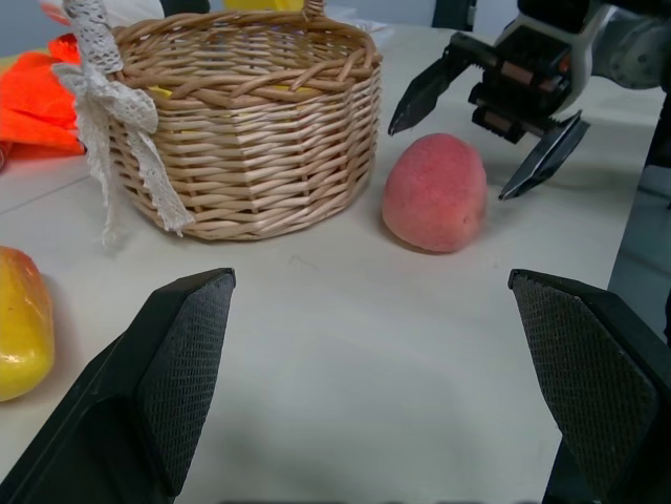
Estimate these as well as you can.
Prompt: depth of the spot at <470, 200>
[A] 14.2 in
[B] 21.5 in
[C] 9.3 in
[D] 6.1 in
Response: [C]

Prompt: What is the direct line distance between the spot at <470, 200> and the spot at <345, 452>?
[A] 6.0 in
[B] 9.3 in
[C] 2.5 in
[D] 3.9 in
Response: [A]

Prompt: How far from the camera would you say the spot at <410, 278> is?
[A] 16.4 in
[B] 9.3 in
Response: [B]

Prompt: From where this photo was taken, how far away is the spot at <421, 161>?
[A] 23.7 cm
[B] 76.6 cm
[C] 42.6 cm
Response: [A]

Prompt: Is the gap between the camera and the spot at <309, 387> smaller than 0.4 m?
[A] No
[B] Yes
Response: [B]

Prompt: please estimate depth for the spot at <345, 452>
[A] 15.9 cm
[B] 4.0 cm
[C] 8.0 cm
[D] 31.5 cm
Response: [A]

